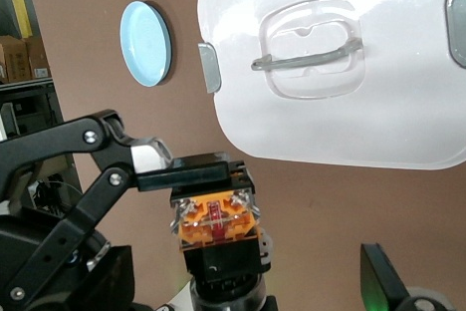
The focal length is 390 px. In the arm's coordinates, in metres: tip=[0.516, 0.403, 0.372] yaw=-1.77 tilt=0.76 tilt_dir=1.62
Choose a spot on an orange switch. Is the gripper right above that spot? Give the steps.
Orange switch: at (213, 228)
Where the gripper would land: (246, 251)
Offset right in the picture: about -0.006 m
Offset up in the picture: about 0.015 m
Picture right, in the arm's axes = (cos(yaw), sin(yaw)) = (cos(-1.77), sin(-1.77)) = (-0.198, -0.980)
Picture up, in the arm's axes = (-sin(yaw), cos(yaw)) = (0.980, -0.198)
Move = offset right * picture right + offset up * picture up = -0.006 * (-0.198, -0.980) + 0.015 * (0.980, -0.198) = (0.016, 0.003) m
New position = tip + move = (0.516, 0.403) + (0.016, 0.003) = (0.532, 0.406) m
Length of the move = sqrt(0.016^2 + 0.003^2) = 0.016 m
Lined up (within 0.02 m)? 0.016 < 0.02, so yes
